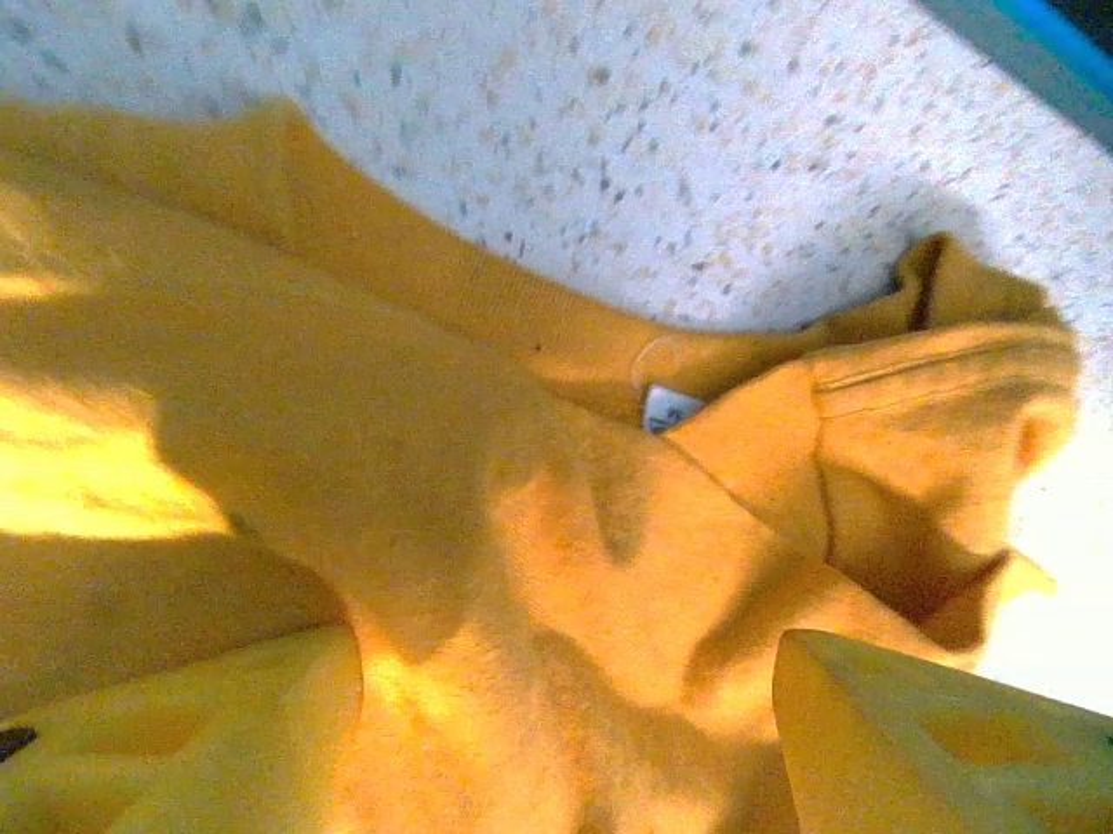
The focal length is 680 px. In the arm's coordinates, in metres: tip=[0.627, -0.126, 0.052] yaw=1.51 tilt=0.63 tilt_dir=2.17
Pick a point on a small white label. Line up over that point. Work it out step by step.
Small white label: pixel (666, 409)
Where the gripper would land: (536, 640)
Offset right in the image ≈ 0.038 m
Offset up in the image ≈ 0.031 m
Image right, in the arm's axes = (cos(yaw), sin(yaw)) = (cos(1.51), sin(1.51)) = (0.061, 0.998)
Image up, in the arm's axes = (-sin(yaw), cos(yaw)) = (-0.998, 0.061)
Move = offset right * image right + offset up * image up = 0.038 * (0.061, 0.998) + 0.031 * (-0.998, 0.061) = (-0.029, 0.040) m
New position = tip + move = (0.627, -0.126) + (-0.029, 0.040) = (0.598, -0.086) m
Distance to move = sqrt((-0.029)^2 + 0.040^2) = 0.049 m
Already lined up (within 0.02 m)? 0.049 >= 0.02, so no
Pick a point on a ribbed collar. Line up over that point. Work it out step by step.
Ribbed collar: pixel (522, 330)
Where the gripper would land: (536, 640)
Offset right in the image ≈ 0.007 m (measured in the arm's xy plane; from this camera angle, the point appears left of the landing spot)
Offset up in the image ≈ 0.047 m
Image right, in the arm's axes = (cos(yaw), sin(yaw)) = (cos(1.51), sin(1.51)) = (0.061, 0.998)
Image up, in the arm's axes = (-sin(yaw), cos(yaw)) = (-0.998, 0.061)
Move = offset right * image right + offset up * image up = 0.007 * (0.061, 0.998) + 0.047 * (-0.998, 0.061) = (-0.046, 0.010) m
New position = tip + move = (0.627, -0.126) + (-0.046, 0.010) = (0.581, -0.116) m
Distance to move = sqrt((-0.046)^2 + 0.010^2) = 0.047 m
Already lined up (within 0.02 m)? 0.047 >= 0.02, so no
